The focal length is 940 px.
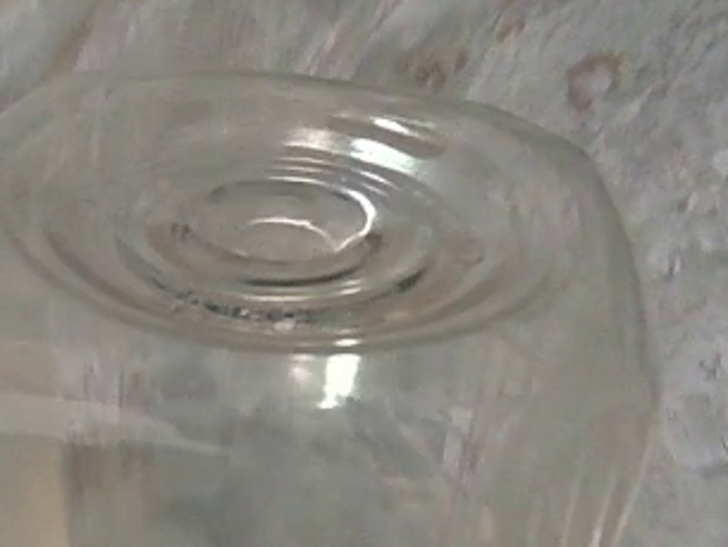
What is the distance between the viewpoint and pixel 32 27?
31.8cm

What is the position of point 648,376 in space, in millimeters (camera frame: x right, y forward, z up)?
(67, 235, -25)

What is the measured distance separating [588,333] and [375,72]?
0.290ft

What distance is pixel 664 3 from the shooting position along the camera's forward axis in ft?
0.73

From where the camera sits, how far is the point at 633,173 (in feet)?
0.75

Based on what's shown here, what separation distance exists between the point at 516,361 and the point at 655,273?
0.139ft

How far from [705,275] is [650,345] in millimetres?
21

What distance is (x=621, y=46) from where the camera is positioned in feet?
0.74

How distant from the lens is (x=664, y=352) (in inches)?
9.11

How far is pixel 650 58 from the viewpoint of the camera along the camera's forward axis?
225mm

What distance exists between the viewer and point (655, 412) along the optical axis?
23.5cm

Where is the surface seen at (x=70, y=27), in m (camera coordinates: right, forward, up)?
(-0.100, 0.309, 0.084)

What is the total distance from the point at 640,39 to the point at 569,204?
42 millimetres

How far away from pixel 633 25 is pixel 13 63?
214 millimetres

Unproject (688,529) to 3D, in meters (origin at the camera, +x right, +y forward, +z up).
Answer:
(0.076, 0.234, -0.061)

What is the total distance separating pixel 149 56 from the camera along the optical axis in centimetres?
29.5

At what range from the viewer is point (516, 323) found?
0.25m

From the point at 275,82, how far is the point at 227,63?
0.058 feet
